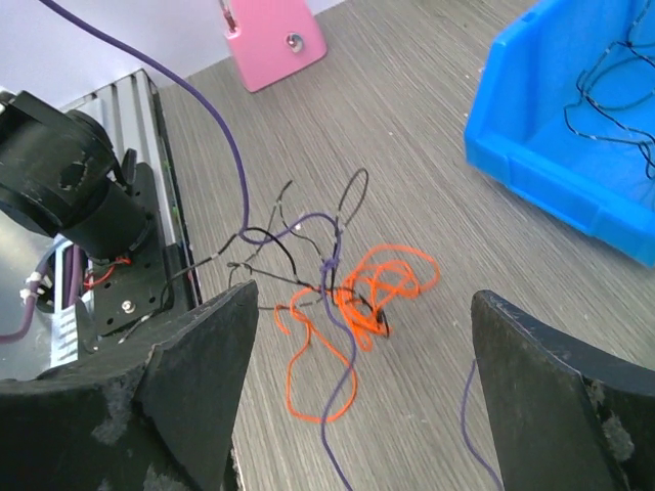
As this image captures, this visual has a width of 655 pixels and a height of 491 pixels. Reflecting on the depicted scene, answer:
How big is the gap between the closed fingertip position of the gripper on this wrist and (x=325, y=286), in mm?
205

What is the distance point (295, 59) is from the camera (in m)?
0.516

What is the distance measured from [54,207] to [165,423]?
304mm

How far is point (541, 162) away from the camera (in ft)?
0.935

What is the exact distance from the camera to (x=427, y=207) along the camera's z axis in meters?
0.363

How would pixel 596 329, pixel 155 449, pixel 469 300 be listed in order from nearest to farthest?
pixel 155 449 → pixel 596 329 → pixel 469 300

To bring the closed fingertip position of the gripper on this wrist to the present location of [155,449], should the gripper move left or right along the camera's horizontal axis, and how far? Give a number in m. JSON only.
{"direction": "left", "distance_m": 0.043}

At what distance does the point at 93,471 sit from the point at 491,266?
29.3 centimetres

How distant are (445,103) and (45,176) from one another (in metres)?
0.338

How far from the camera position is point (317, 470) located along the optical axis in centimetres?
28.1

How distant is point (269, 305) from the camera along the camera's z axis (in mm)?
361

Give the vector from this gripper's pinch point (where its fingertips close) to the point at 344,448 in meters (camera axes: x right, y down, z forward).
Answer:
(-0.001, 0.113, 0.134)

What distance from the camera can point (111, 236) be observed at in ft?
1.328

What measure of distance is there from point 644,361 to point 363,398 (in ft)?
0.581

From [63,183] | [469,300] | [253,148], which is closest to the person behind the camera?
[469,300]

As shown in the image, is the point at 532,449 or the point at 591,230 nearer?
the point at 532,449

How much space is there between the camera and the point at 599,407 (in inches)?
2.49

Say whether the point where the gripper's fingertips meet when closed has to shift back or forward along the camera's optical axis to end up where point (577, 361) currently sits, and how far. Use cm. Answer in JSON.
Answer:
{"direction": "back", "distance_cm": 6.9}

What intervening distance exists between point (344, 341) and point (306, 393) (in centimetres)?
4.5

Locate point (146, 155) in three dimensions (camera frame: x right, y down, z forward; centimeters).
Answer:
(-20.4, -10.2, 52.5)

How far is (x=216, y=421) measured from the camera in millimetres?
116

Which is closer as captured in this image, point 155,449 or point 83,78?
point 155,449

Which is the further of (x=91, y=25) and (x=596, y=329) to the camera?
(x=91, y=25)

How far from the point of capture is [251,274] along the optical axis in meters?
0.385

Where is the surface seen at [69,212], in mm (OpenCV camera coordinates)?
(-190, -25, 346)

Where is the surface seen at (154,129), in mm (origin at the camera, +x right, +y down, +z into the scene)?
(-205, -139, 550)

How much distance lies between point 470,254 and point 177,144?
0.360 m
